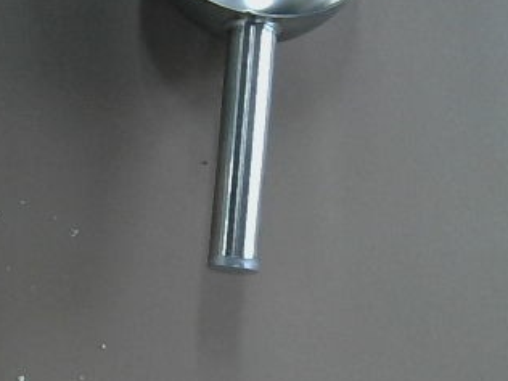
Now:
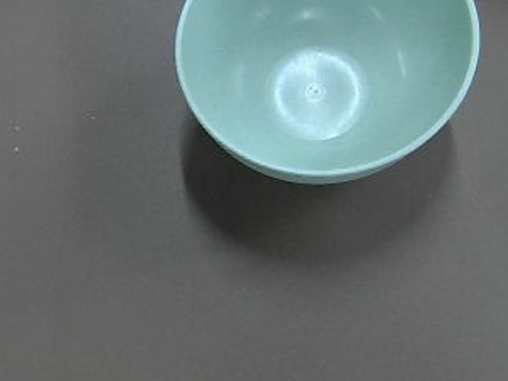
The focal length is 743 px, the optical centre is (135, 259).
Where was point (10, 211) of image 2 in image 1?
out of view
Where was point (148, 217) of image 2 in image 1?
out of view
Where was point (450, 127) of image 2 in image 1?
out of view
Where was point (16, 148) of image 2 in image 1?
out of view
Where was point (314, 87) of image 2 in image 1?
out of view
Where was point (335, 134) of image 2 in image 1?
out of view
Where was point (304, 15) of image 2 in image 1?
out of view
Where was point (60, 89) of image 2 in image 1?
out of view
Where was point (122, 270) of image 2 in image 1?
out of view
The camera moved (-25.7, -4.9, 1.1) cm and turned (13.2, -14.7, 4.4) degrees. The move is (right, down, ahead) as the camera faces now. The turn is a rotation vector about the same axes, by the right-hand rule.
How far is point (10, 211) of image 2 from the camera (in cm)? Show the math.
In image 1: out of view, so can't triangulate
Depth ≈ 40.6 cm
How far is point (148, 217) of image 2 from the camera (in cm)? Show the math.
In image 1: out of view, so can't triangulate
Depth ≈ 39.0 cm
